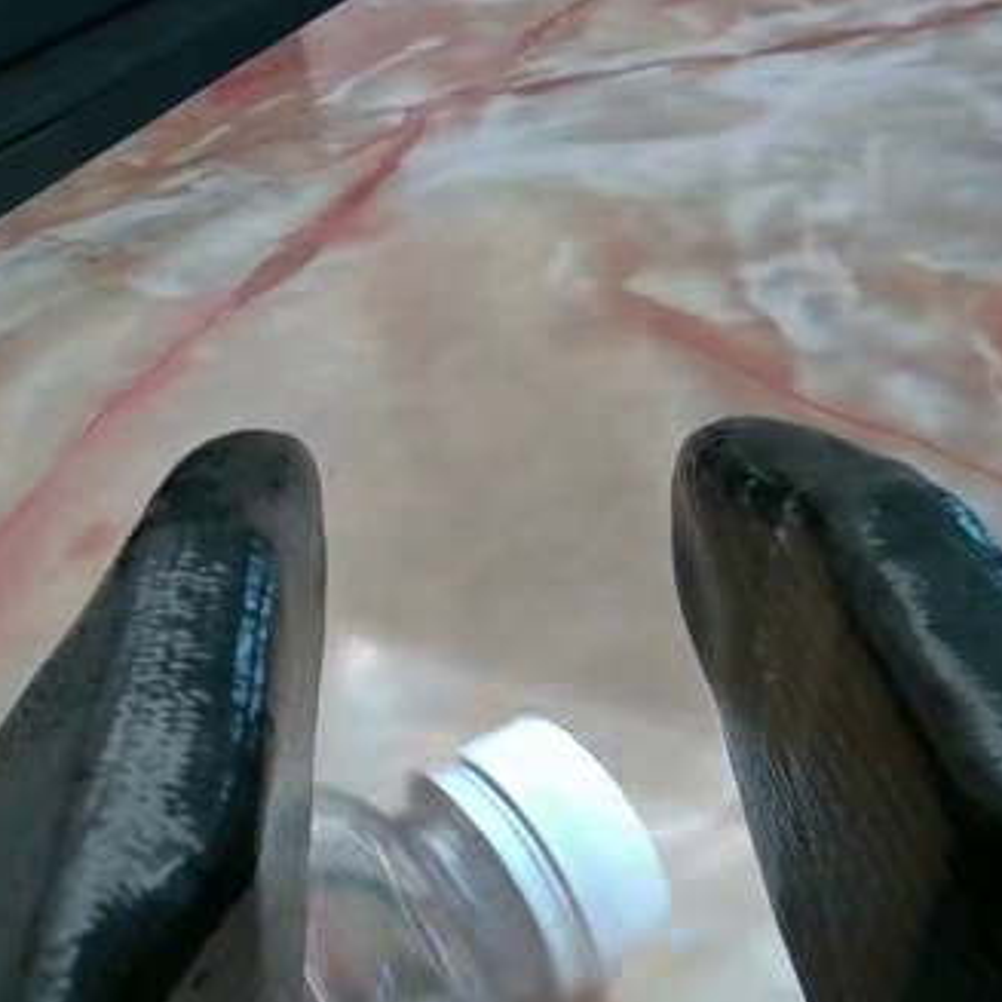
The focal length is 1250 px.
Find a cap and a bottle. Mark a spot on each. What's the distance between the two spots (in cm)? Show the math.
Cap: pixel (543, 801), depth ≈ 14.0 cm
Bottle: pixel (476, 908), depth ≈ 14.0 cm
Offset across the image ≈ 1.4 cm
Depth offset = 14.0 − 14.0 = 0.0 cm
Distance = √(offset across the image² + depth offset²) = √(1.4² + 0.0²) = 1.4 cm
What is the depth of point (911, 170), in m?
0.317
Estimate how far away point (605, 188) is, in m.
0.348
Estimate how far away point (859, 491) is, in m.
0.074
